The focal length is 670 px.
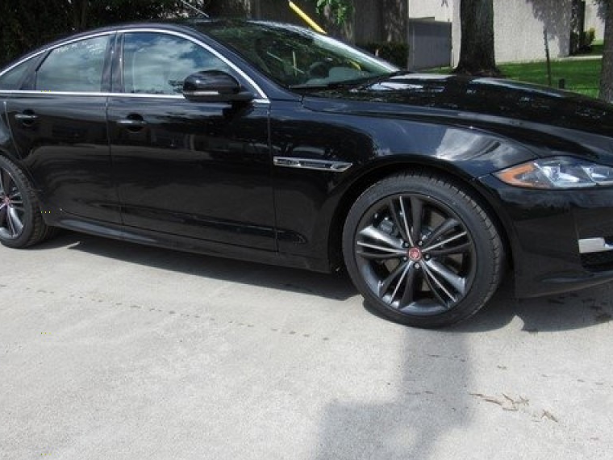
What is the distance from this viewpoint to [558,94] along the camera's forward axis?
3.97 metres

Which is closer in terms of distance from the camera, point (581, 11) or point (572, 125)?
point (572, 125)

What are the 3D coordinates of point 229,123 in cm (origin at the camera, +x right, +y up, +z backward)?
(-44, 61, -379)

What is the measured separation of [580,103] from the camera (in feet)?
12.5

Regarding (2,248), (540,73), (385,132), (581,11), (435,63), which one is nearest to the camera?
(385,132)

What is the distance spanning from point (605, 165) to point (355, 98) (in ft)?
4.28

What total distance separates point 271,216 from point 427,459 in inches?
67.5

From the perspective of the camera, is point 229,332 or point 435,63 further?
point 435,63

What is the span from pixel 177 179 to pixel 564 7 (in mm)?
28830

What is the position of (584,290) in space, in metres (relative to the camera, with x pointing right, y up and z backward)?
(1.62, -0.35, -3.94)

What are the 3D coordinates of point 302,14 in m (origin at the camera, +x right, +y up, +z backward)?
(-0.05, 2.16, -6.72)

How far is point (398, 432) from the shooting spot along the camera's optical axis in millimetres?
2679

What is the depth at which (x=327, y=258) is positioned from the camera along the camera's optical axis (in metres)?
3.72

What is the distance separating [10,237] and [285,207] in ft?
8.86

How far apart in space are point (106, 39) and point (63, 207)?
1221mm

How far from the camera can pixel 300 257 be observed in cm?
378

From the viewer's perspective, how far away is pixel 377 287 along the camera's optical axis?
3583 millimetres

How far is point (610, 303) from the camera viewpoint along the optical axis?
147 inches

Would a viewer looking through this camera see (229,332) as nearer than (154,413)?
No

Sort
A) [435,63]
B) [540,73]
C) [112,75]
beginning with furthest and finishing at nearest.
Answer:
1. [435,63]
2. [540,73]
3. [112,75]

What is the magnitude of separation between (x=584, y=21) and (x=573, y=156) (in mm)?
43394

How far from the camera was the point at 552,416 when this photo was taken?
2728 mm

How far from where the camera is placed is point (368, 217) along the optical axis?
348cm
